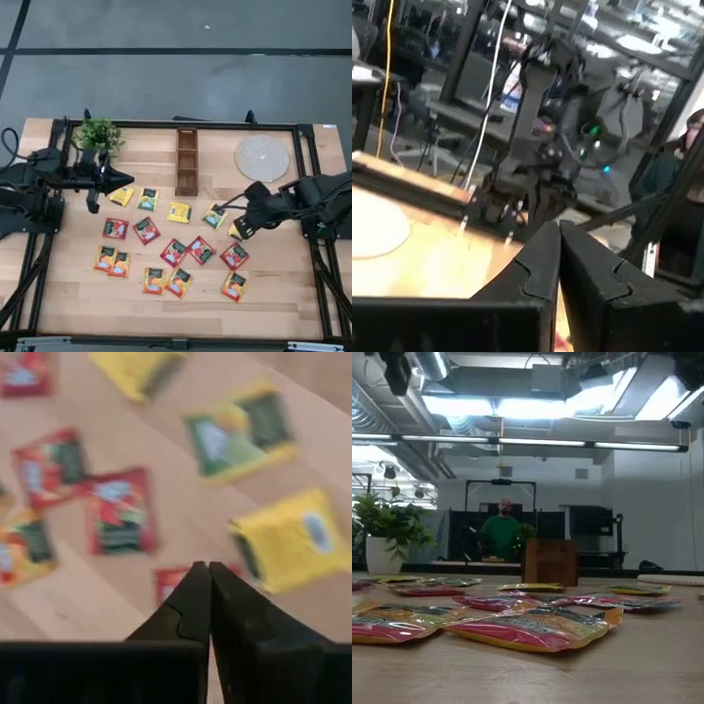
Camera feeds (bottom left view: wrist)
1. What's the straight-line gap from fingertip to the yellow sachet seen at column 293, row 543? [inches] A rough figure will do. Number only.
6
